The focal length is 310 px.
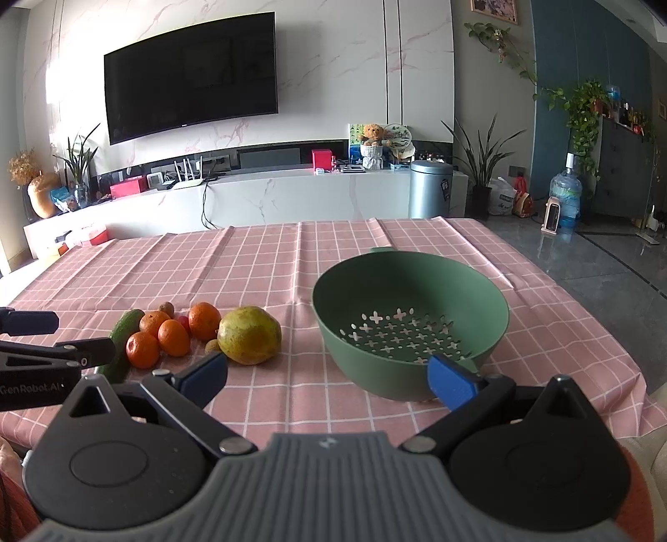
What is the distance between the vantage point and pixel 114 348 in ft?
0.56

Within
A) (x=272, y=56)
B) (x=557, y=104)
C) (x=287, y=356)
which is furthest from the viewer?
(x=557, y=104)

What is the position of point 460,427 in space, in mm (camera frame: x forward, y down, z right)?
(62, 34, 30)

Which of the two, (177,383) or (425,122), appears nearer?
(177,383)

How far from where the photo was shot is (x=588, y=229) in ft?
6.18

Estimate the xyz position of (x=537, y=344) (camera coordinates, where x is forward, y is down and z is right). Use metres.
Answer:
(0.326, 0.081, 0.264)

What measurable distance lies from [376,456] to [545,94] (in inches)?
110.97

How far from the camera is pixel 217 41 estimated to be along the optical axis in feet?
4.58

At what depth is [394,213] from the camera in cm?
189.5

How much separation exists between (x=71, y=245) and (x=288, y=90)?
1773 mm

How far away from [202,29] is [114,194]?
126.6 centimetres

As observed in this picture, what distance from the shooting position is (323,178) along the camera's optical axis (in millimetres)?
1776

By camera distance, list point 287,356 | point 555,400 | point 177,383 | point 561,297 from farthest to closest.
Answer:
point 561,297, point 287,356, point 177,383, point 555,400

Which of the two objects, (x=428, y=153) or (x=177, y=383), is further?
(x=428, y=153)

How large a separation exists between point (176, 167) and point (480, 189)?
204.3 cm

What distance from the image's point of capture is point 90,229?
1.67 m

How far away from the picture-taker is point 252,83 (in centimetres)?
157.1

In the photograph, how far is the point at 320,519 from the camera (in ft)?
0.12

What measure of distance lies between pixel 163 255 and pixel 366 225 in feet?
1.48

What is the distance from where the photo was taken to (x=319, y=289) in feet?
1.05

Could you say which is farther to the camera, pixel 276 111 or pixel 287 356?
pixel 276 111

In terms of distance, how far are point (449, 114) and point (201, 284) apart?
2063 mm

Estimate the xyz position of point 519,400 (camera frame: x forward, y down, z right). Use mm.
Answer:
(75, 35, 56)
